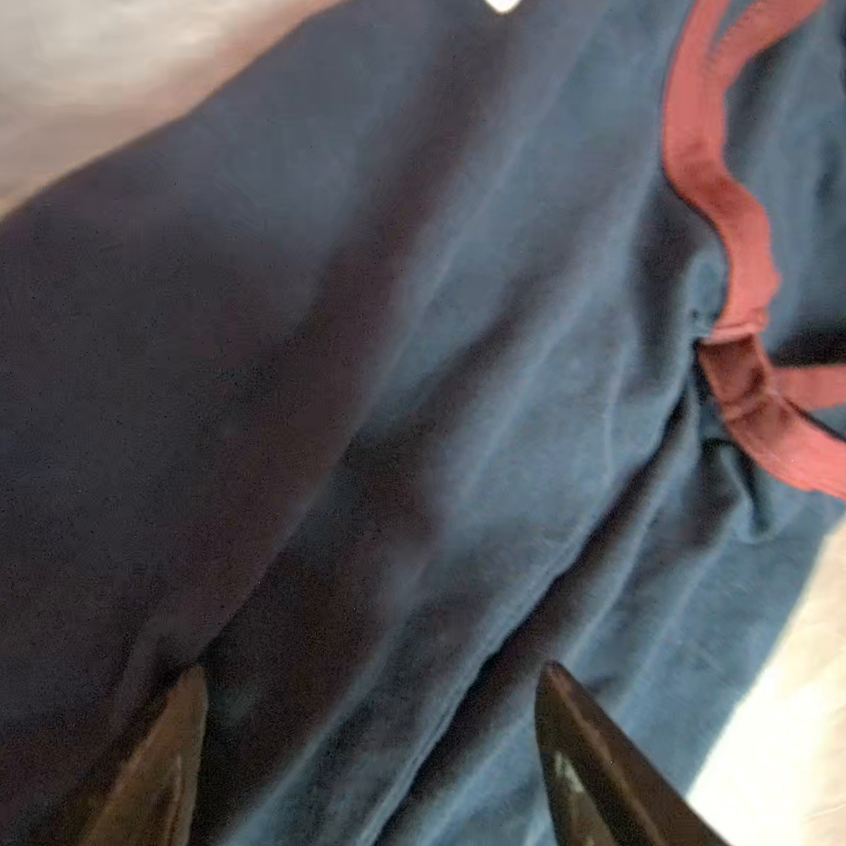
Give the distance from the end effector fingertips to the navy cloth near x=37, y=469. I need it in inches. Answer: 2.9 in
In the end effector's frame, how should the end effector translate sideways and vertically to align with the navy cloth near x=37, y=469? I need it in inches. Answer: left 2.3 in, then up 1.6 in
